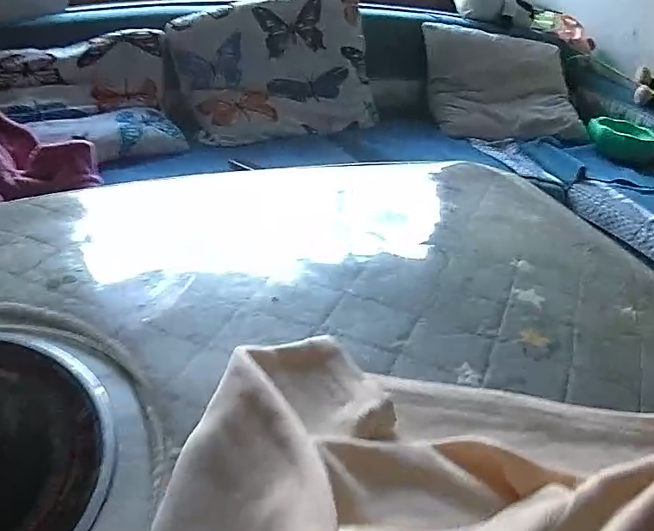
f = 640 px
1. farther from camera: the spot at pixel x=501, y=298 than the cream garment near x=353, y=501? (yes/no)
yes
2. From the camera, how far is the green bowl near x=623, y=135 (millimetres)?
About 1984 mm from the camera.
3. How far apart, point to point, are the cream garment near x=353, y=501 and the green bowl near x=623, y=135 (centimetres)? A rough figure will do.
Straight line: 205 cm.
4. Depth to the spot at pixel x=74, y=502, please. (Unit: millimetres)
I'd estimate 277 mm.
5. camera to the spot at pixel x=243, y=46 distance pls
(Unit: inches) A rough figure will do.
Its depth is about 72 in.
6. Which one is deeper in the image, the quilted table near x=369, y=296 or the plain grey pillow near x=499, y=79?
The plain grey pillow sits farther back.
